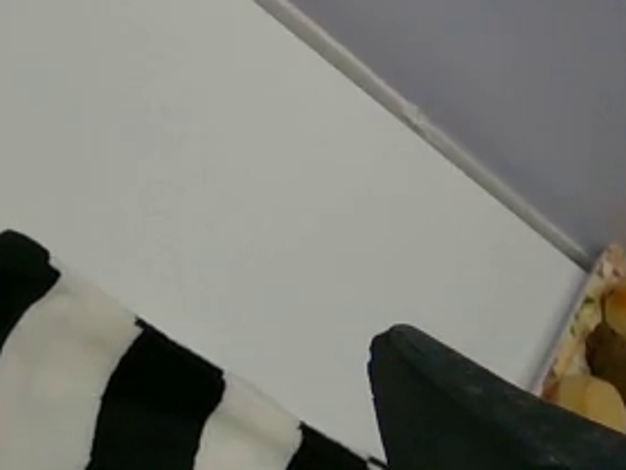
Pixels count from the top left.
Locate the striped cloth and estimate the distance from the camera (cm).
x=113, y=412, 39.0 centimeters
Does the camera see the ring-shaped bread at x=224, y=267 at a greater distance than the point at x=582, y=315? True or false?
not in the image
What's the distance from my viewpoint to the point at x=242, y=466?
43.7 centimeters
